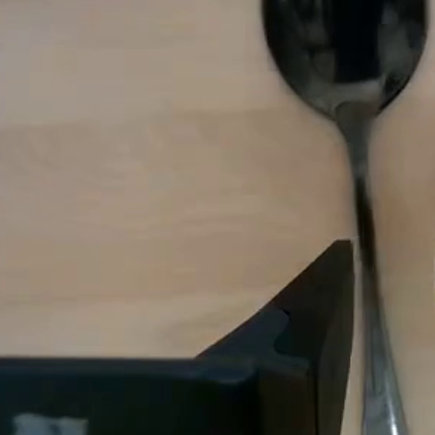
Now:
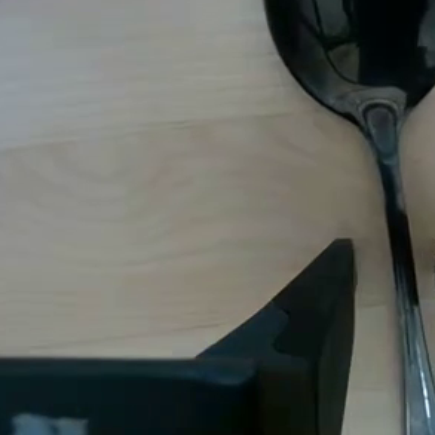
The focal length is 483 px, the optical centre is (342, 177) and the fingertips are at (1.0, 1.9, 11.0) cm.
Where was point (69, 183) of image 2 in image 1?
[89, 160]
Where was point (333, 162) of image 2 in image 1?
[311, 153]
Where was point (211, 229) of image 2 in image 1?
[209, 209]
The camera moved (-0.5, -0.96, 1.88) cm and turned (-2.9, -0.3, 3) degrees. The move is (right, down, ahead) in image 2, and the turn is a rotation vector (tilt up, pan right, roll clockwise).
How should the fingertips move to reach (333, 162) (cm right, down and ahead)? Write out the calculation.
Match in image 1: (311, 153)
Lens distortion: small
With the camera's turn undone = (311, 153) rotated by (2.9, 0.3, -3) degrees = (312, 130)
Shift in y = 130 - 162 = -32 px
Pixels from centre = 130 - 177 = -47 px
Depth = (focal length * move down - pixels from centre * move ahead) / shift = (483 * (-0.96) - (-47) * 1.88) / (-32) = (-463.68 - (-88.36)) / (-32) = -375.32 / (-32) = 11.7 cm
Right of the camera = (x - centre x) * depth / focal length = (333 - 342) * 11.7 / 483 = -0.2 cm
Down from the camera = (y - centre y) * depth / focal length = (162 - 177) * 11.7 / 483 = -0.4 cm
From the fingertips = (right, down, depth) - fingertips = (-0.2, -0.4, 11.7) - (1.0, 1.9, 11.0) = (-1.2, -2.3, 0.7) cm
Between the fingers? no
